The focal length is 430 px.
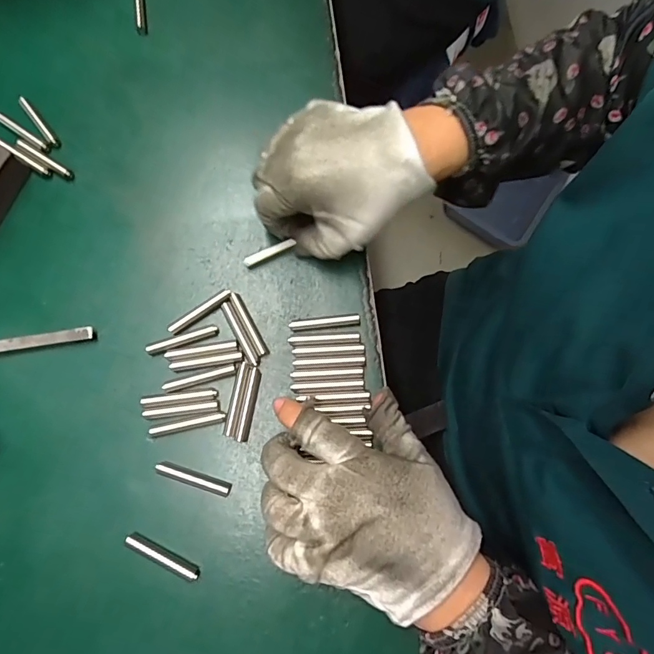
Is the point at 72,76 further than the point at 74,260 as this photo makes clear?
Yes

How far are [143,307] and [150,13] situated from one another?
9.91 inches

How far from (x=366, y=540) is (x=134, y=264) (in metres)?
0.237

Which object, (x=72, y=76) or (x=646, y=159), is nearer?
(x=646, y=159)

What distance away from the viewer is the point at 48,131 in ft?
1.058

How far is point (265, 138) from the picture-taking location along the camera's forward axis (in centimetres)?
33.0

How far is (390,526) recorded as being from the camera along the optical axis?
0.230 metres

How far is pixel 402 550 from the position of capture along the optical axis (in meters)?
0.228

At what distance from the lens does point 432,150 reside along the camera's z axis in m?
0.252

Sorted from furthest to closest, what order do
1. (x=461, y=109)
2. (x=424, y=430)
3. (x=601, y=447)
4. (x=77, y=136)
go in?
(x=424, y=430) → (x=77, y=136) → (x=461, y=109) → (x=601, y=447)

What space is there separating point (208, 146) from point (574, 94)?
0.253 meters

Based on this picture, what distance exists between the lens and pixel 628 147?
0.214 metres

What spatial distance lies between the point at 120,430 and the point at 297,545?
14.2 cm

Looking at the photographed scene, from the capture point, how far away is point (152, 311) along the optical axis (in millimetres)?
298

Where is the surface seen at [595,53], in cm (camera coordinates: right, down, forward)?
(16.6, -17.0, 26.5)

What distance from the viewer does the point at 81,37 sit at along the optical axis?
350mm

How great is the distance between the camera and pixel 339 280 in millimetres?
307

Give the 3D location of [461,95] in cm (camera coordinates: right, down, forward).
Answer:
(8.1, -14.0, 25.8)

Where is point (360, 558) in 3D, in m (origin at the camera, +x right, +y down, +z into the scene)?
(0.018, 0.125, 0.233)

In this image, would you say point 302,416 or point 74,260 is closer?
point 302,416

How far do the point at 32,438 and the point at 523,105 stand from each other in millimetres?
378

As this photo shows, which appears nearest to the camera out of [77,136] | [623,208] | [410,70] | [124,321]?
[623,208]
